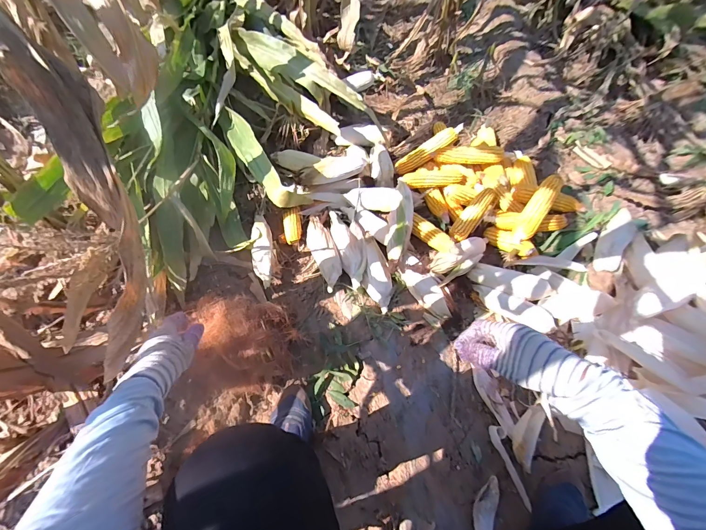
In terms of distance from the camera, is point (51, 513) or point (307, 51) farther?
point (307, 51)

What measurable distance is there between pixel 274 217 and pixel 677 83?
1.430 metres

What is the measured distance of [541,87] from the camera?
1100 millimetres

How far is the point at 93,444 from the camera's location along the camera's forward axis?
303 mm

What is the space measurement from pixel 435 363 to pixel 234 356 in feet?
1.409

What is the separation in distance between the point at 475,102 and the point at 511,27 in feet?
1.482

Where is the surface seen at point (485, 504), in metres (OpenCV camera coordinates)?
(0.249, 0.450, 0.624)

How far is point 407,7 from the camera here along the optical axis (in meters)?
1.432

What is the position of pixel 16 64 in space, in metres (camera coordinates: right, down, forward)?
(-0.242, -0.144, 0.238)

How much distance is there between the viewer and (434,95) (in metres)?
1.178

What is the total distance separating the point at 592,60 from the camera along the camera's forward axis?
1.170 m

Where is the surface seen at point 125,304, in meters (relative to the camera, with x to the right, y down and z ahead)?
(-0.205, 0.036, 0.300)

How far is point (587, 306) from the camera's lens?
0.707 metres

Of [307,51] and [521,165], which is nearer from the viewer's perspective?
[521,165]

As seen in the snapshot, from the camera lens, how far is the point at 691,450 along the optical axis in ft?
0.894

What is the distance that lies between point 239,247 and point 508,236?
25.83 inches

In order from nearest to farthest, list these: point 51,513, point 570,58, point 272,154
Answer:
1. point 51,513
2. point 272,154
3. point 570,58

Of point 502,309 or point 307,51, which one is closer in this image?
point 502,309

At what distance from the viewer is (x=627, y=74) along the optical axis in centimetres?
121.8

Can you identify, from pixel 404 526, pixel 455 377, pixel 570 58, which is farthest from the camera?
pixel 570 58

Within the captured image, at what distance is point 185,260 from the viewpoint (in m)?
0.764

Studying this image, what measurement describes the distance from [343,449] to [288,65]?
37.49 inches

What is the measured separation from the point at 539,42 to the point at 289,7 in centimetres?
98.3
